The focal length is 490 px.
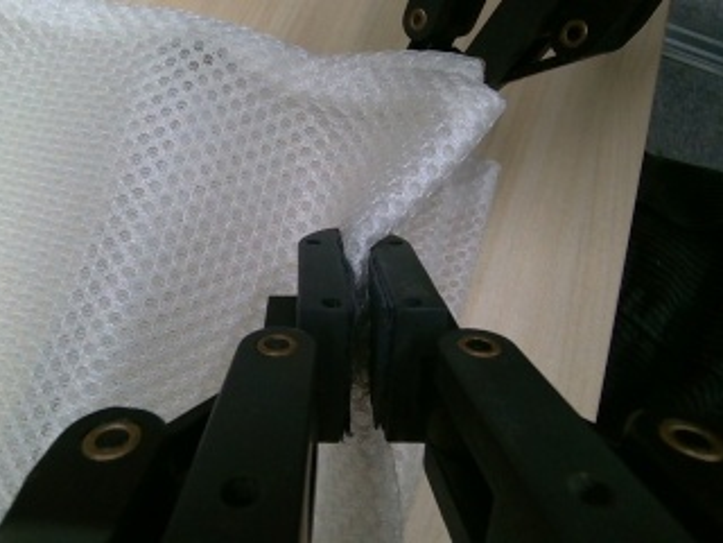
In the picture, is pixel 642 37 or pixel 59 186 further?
pixel 642 37

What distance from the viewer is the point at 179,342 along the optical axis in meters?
0.12

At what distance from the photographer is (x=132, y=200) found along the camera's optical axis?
0.13 meters

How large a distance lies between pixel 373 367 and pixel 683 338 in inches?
5.82

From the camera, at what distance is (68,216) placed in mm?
138

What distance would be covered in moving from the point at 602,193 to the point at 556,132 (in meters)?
0.03

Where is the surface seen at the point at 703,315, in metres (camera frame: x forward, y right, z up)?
(0.187, 0.122, -0.016)

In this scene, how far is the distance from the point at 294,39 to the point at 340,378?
0.14 metres

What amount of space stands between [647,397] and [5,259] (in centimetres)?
21.3

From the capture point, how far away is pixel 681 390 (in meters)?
0.18

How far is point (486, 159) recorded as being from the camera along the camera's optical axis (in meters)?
0.17

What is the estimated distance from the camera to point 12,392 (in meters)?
0.12

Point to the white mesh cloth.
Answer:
(118,227)

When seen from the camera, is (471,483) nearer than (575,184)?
Yes

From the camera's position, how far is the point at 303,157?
0.13 m

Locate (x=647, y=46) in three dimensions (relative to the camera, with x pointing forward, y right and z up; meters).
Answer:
(0.199, 0.110, 0.087)

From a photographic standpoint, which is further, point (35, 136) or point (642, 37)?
point (642, 37)

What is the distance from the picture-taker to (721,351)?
0.590 ft
